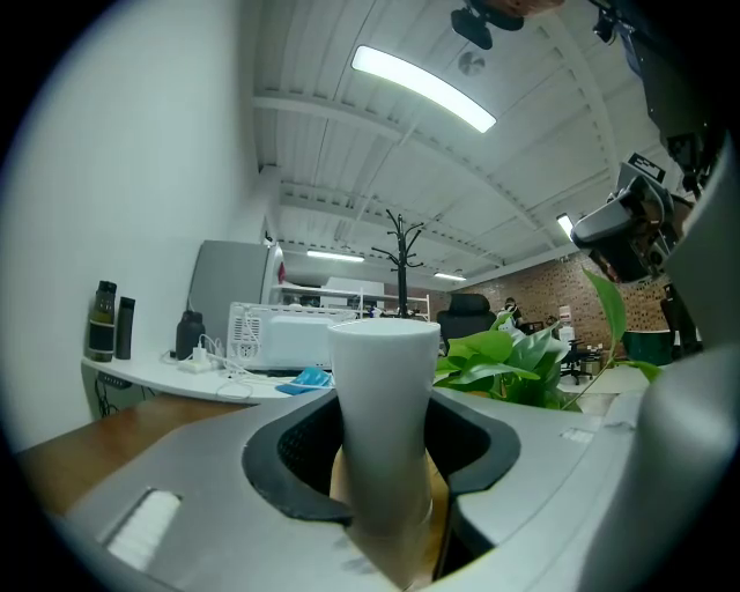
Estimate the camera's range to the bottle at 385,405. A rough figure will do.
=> Maybe 7 cm.
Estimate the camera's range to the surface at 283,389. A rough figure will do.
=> Maybe 40 cm.
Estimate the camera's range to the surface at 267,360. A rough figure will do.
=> Maybe 53 cm.
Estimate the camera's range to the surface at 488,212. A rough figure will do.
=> Maybe 236 cm.
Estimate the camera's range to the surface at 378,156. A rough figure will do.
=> Maybe 165 cm.
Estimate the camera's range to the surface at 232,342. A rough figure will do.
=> Maybe 50 cm.
